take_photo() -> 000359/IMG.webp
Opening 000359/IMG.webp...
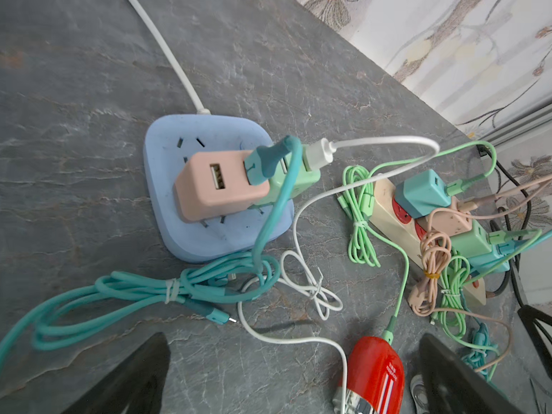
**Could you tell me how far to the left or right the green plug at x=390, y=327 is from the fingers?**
Approximately 9.0 cm to the right.

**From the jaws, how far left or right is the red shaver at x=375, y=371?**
6.3 cm to the right.

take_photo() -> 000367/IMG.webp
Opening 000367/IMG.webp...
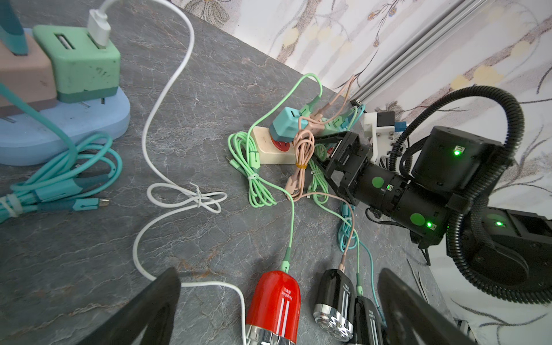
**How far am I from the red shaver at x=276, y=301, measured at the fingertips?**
Close to 11.5 cm.

